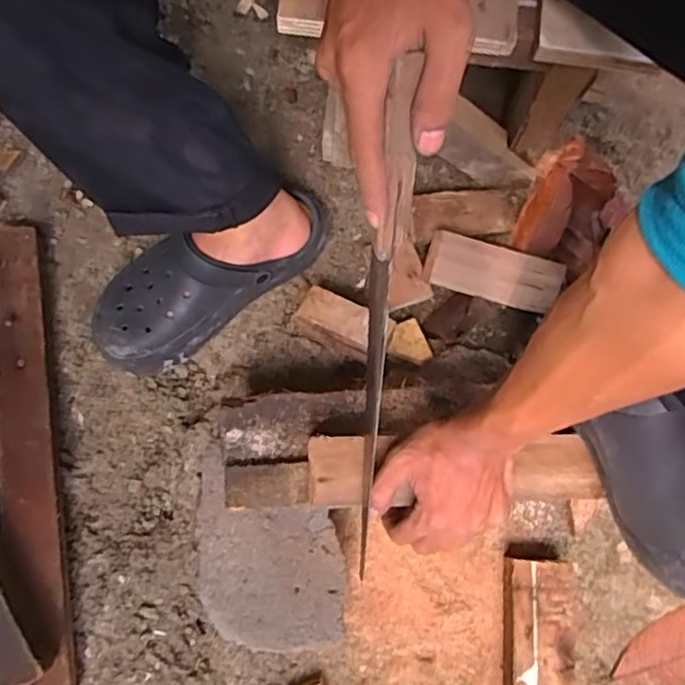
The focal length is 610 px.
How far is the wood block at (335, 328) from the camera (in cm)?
65.4
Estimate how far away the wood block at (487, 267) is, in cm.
66.9
